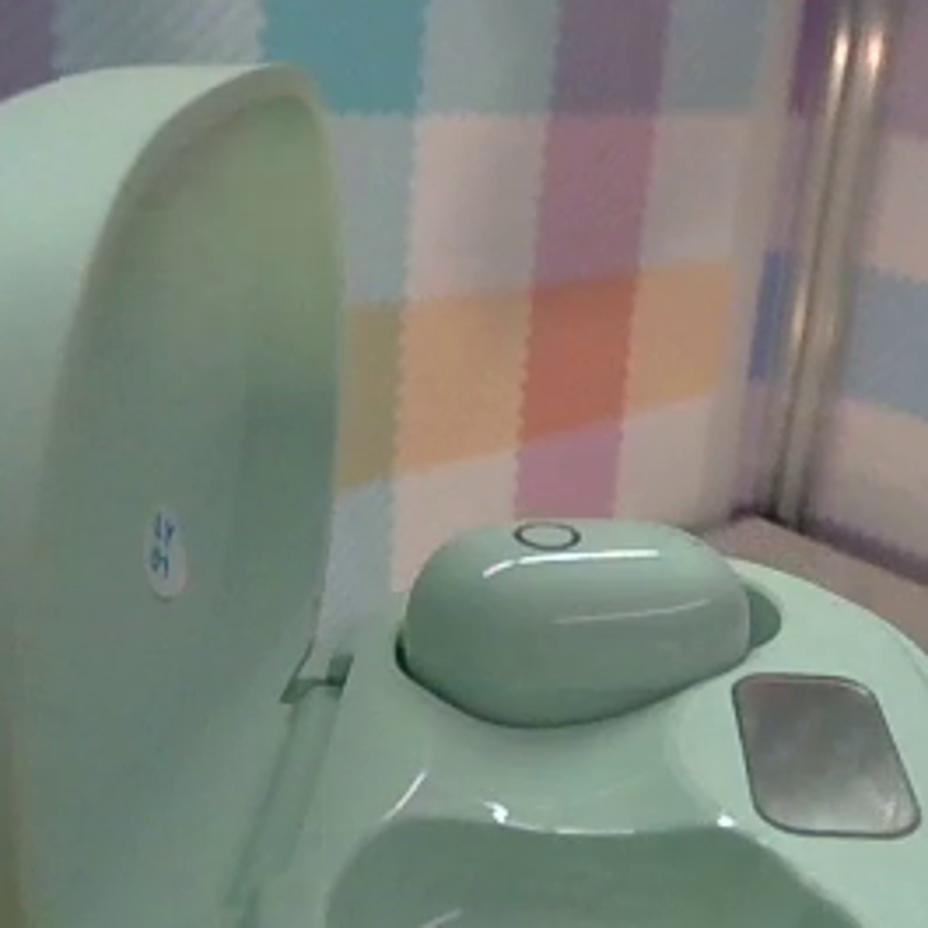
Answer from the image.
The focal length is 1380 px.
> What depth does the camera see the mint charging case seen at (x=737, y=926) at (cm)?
The camera is separated from the mint charging case seen at (x=737, y=926) by 6.6 centimetres.
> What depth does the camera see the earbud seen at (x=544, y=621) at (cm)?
The camera is separated from the earbud seen at (x=544, y=621) by 8.5 centimetres.
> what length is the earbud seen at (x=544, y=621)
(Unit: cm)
The maximum extent of the earbud seen at (x=544, y=621) is roughly 2.2 centimetres.
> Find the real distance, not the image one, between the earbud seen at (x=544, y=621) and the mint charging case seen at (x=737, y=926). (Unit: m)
The distance separating the earbud seen at (x=544, y=621) and the mint charging case seen at (x=737, y=926) is roughly 0.024 metres.
